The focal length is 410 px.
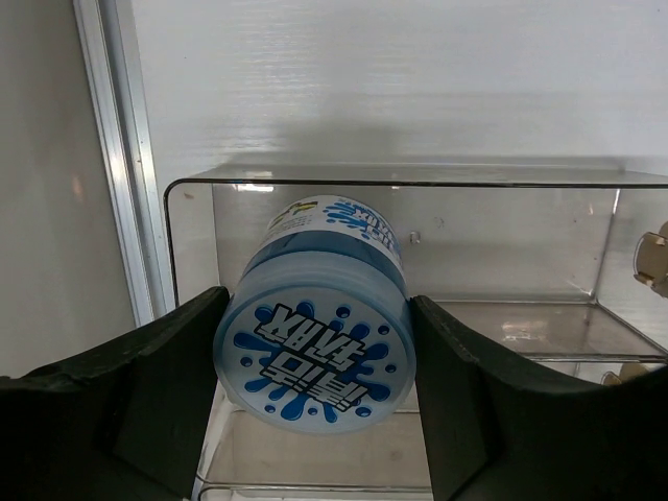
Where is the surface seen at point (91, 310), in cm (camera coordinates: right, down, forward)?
(-14.3, 3.3, 23.9)

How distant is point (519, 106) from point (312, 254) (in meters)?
0.152

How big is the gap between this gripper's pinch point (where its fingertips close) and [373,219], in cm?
3.7

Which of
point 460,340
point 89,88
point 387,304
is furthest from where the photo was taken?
point 89,88

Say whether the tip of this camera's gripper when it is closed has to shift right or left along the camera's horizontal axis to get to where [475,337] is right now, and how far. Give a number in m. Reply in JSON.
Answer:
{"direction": "right", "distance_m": 0.040}

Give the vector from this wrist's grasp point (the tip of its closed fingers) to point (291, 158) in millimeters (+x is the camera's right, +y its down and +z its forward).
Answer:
(-16, -68, 68)

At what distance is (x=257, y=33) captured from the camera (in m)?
0.199

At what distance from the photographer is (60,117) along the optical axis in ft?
0.696

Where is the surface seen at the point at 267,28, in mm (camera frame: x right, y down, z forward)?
(-32, -110, 199)

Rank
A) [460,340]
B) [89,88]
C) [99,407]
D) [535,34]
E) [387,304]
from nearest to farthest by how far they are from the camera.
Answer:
[99,407], [460,340], [387,304], [535,34], [89,88]

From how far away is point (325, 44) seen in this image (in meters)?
0.200

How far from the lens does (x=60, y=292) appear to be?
0.707 feet

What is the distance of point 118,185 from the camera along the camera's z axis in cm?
23.8

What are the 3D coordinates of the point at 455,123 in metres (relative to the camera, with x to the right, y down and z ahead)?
(0.063, -0.068, 0.211)

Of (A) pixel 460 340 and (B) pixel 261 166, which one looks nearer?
(A) pixel 460 340

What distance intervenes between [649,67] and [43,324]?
1.077 feet

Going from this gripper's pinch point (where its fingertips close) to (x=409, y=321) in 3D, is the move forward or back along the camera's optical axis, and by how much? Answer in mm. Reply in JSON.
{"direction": "back", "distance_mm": 25}

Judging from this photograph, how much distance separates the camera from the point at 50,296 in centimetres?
20.9

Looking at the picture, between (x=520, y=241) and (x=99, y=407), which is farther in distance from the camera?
(x=520, y=241)

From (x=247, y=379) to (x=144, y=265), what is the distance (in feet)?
0.519

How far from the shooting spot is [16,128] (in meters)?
0.188

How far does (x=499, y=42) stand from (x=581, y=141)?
6.8 cm

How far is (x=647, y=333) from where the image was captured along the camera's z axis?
24.8 centimetres

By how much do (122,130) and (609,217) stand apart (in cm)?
27.4

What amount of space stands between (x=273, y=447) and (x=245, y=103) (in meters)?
0.220

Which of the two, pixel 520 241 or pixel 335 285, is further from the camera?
pixel 520 241

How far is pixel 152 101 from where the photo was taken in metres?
0.210
